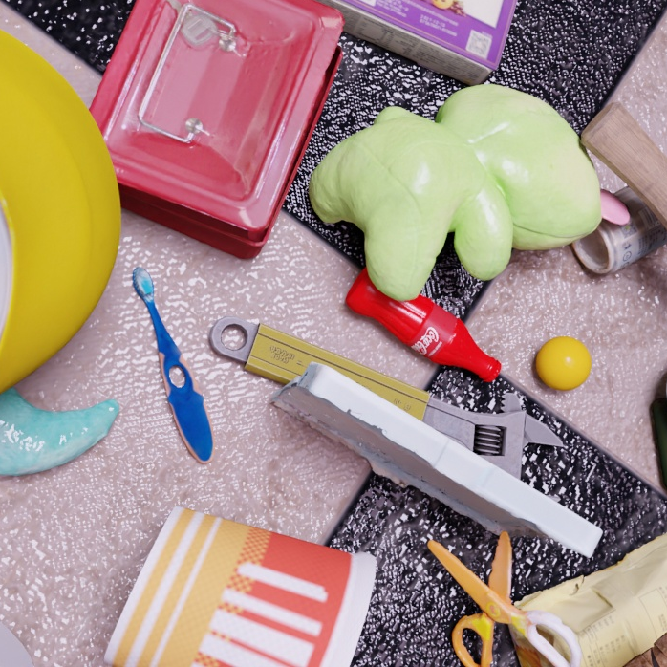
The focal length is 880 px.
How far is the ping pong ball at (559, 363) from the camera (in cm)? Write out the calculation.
Endpoints: (534, 363), (591, 363)
Actual size: about 4.2 cm
Apparent size = 591 - 534 = 57 px
Distance = focal length * actual size / apparent size = 880 * 4.2 / 57 = 64.8 cm
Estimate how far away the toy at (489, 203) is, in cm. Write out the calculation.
Endpoints: (321, 220), (557, 113)
Actual size: about 17.4 cm
Apparent size = sqrt((557 - 321)^2 + (220 - 113)^2) = 259 px
Distance = focal length * actual size / apparent size = 880 * 17.4 / 259 = 59.1 cm
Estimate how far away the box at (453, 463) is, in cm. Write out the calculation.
Endpoints: (290, 382), (589, 557)
Actual size: about 21.8 cm
Apparent size = sqrt((589 - 290)^2 + (557 - 382)^2) = 346 px
Distance = focal length * actual size / apparent size = 880 * 21.8 / 346 = 55.4 cm
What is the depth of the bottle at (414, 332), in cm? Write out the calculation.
Endpoints: (354, 281), (499, 374)
Actual size: about 12.0 cm
Apparent size = sqrt((499 - 354)^2 + (374 - 281)^2) = 172 px
Distance = focal length * actual size / apparent size = 880 * 12.0 / 172 = 61.4 cm
